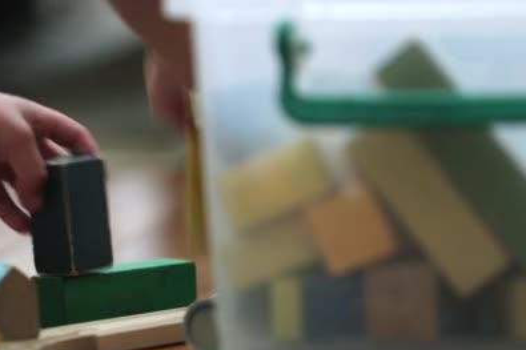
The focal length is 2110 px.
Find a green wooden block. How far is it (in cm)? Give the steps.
Location: (469, 155)
Endpoints: (400, 53), (525, 266)
Apparent size = sqrt((525 - 400)^2 + (266 - 53)^2) = 247 px
Actual size: about 10.5 cm
Distance from the camera = focal length * actual size / apparent size = 2110 * 10.5 / 247 = 89.7 cm
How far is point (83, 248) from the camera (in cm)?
108.7
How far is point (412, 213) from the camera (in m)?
0.90
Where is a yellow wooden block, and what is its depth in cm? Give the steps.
Location: (430, 208)
Endpoints: (366, 132), (489, 280)
Apparent size = sqrt((489 - 366)^2 + (280 - 132)^2) = 192 px
Actual size: about 8.2 cm
Distance from the camera = focal length * actual size / apparent size = 2110 * 8.2 / 192 = 90.1 cm
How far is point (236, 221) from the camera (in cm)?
92.0
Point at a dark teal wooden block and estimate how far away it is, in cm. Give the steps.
Location: (72, 218)
Endpoints: (67, 274), (79, 156)
Apparent size = sqrt((79 - 67)^2 + (274 - 156)^2) = 119 px
Actual size: about 6.1 cm
Distance from the camera = focal length * actual size / apparent size = 2110 * 6.1 / 119 = 108.2 cm
